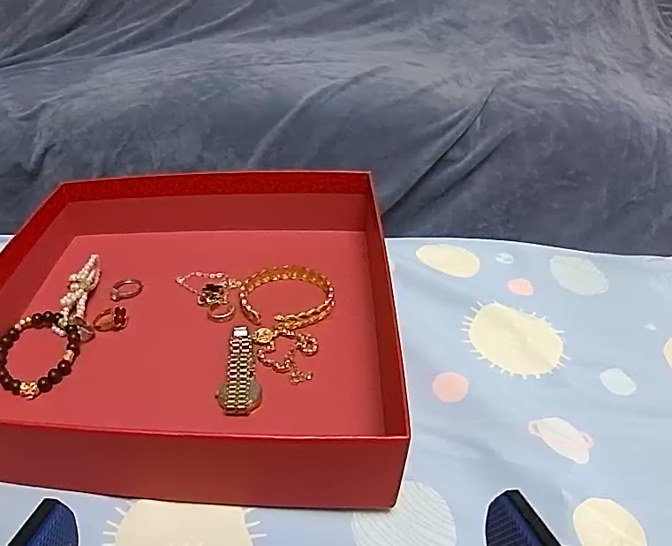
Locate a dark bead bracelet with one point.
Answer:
[37,358]

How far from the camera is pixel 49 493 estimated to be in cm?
21.2

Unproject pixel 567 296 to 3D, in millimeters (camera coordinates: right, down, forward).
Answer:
(166, 13, 365)

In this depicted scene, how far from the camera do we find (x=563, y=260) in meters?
0.401

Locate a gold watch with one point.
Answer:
(240, 371)

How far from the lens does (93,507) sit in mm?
210

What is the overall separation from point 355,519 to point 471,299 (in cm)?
18.2

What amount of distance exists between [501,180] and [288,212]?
51.1cm

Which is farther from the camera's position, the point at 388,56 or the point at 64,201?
the point at 388,56

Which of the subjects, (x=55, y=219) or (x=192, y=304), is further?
(x=55, y=219)

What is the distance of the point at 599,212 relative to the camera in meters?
0.820

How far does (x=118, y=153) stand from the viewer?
775 millimetres

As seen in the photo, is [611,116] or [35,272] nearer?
[35,272]

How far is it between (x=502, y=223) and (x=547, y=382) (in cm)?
56.6

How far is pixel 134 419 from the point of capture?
10.04 inches

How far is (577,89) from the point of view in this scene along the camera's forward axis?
0.852 m

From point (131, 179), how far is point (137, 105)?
17.92 inches

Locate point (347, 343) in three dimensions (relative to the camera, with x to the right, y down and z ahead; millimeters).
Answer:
(7, 40, 307)

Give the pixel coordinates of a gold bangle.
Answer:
(287, 291)

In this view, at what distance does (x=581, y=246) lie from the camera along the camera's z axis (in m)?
0.831

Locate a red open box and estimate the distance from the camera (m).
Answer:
[153,464], 0.199 m
